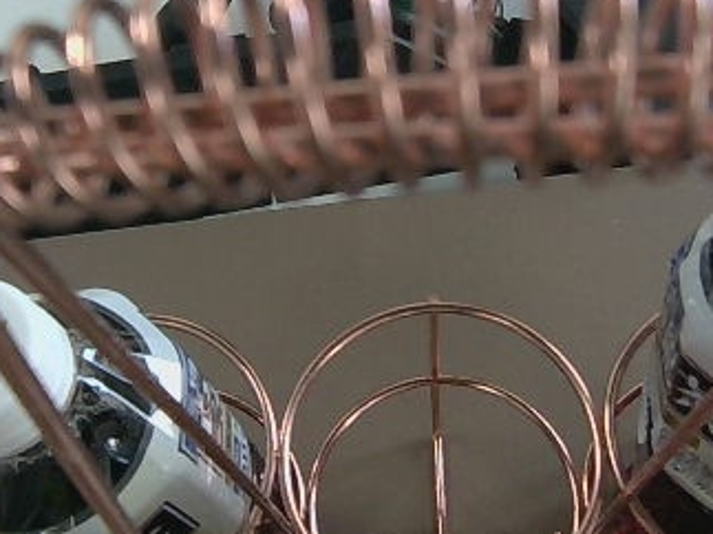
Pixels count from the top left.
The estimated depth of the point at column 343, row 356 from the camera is 41.3 cm.
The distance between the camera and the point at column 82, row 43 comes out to 8.2 cm.
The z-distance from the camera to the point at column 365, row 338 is 41.6 cm.
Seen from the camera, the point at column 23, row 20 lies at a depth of 64.5 cm.
